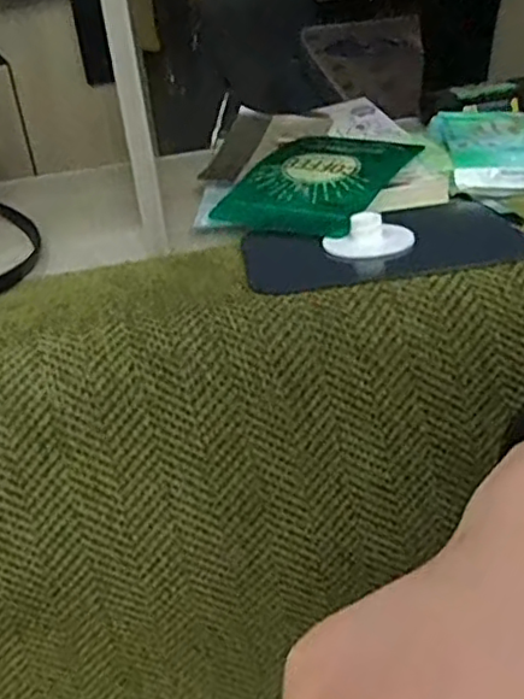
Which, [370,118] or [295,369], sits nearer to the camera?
[295,369]

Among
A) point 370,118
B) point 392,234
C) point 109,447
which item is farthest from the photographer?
point 370,118

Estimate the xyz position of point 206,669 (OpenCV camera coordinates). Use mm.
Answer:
(-34, 186, 488)

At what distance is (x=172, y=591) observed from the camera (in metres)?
0.45

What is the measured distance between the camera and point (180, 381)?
16.70 inches

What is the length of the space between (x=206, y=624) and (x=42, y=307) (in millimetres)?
214

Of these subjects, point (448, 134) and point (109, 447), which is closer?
point (109, 447)

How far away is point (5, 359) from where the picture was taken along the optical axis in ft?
1.40

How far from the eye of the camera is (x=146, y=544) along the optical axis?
43.8 centimetres

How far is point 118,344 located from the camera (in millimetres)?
429

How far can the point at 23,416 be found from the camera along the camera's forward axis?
41.8 centimetres

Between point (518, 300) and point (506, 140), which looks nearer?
point (518, 300)

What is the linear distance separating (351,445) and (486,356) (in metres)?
0.09

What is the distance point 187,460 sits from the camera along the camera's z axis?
431 mm

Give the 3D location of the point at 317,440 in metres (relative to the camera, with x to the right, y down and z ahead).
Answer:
(0.031, 0.048, 0.438)

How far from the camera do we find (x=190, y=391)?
425 mm

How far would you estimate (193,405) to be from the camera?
42.6 centimetres

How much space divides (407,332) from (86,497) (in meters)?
0.20

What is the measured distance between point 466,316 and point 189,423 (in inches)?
6.62

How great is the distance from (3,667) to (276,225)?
0.32m

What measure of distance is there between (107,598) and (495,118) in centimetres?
48.8

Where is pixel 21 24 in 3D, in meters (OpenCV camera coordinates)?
(-0.254, -0.341, 0.732)

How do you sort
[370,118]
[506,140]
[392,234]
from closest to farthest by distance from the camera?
[392,234] → [506,140] → [370,118]
